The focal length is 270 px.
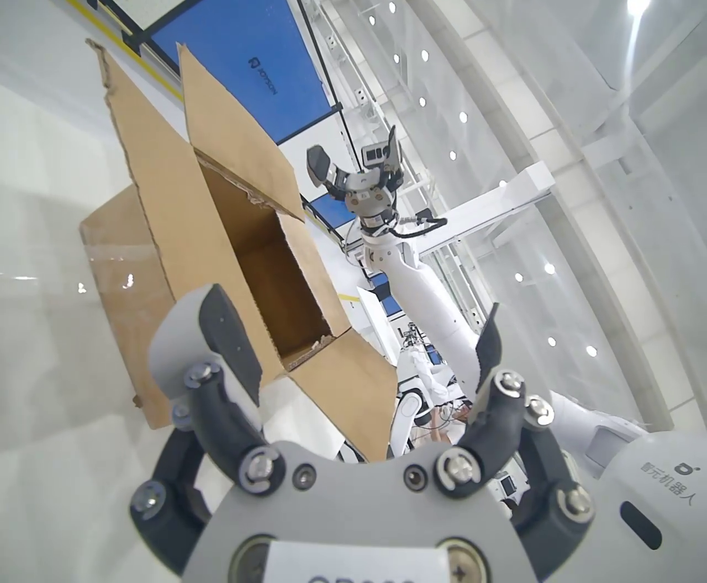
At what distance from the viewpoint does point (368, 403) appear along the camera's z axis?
0.293 m

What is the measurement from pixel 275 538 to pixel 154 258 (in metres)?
0.275

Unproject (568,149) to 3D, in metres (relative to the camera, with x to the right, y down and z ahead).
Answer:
(3.480, -2.392, 4.218)

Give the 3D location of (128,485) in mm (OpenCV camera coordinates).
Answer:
(-202, 168, 212)

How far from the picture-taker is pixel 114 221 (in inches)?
10.20

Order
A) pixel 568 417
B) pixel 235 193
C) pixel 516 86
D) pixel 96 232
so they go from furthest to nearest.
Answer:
pixel 516 86
pixel 568 417
pixel 235 193
pixel 96 232

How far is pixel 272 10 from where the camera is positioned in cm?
177.1

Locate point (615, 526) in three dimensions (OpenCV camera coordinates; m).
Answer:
(0.312, 0.290, 0.279)

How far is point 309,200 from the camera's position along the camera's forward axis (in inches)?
167.73

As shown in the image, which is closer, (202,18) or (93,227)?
(93,227)

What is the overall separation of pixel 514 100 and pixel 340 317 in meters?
5.726

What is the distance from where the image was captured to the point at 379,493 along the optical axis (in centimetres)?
5.3

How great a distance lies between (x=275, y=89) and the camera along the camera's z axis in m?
2.394

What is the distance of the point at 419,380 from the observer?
2112 mm

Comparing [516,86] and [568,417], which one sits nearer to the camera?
[568,417]

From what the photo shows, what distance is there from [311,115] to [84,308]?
330.1 cm

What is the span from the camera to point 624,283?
403.6 centimetres

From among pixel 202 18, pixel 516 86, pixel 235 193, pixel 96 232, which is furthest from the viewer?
pixel 516 86

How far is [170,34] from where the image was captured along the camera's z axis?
1.634m

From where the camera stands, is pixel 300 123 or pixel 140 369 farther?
pixel 300 123

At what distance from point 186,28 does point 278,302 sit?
7.900 feet

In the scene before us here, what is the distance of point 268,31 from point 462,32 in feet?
14.350

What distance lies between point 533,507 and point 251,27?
2806mm
